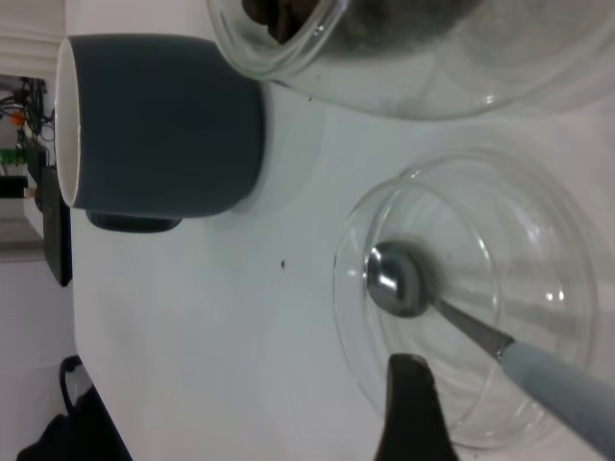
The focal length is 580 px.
the point at x=256, y=190 distance from the point at x=541, y=423 (centimetres)	19.3
the point at x=188, y=317 distance from the point at x=147, y=20 (centimetres)	23.9
the point at x=120, y=255 distance from the point at x=370, y=310 (centimetres)	44.0
extra depth of the point at x=256, y=190 over the point at x=156, y=148 (centimetres)	4.6
foreground pick, the point at x=120, y=255 vs the point at x=188, y=317	point at x=188, y=317
the point at x=370, y=310-the point at x=541, y=423 closer to camera	point at x=541, y=423
